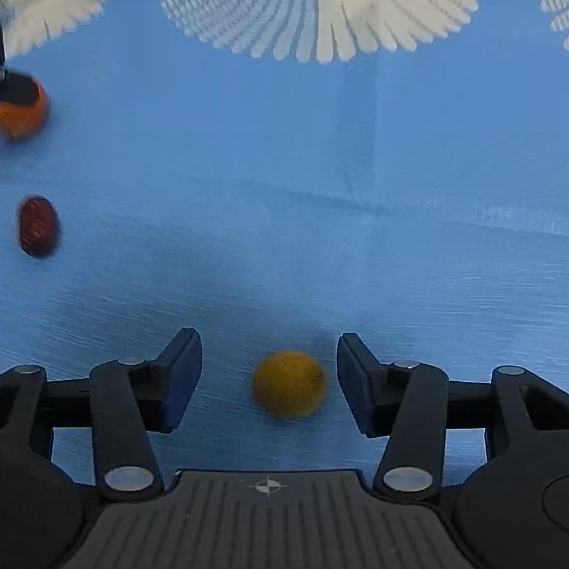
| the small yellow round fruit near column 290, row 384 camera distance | 0.168 meters |
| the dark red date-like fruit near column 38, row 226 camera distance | 0.216 meters |
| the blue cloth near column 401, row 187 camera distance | 0.226 meters |
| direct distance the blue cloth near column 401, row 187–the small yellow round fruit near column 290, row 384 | 0.113 meters |
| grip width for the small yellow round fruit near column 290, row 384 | 0.029 meters |
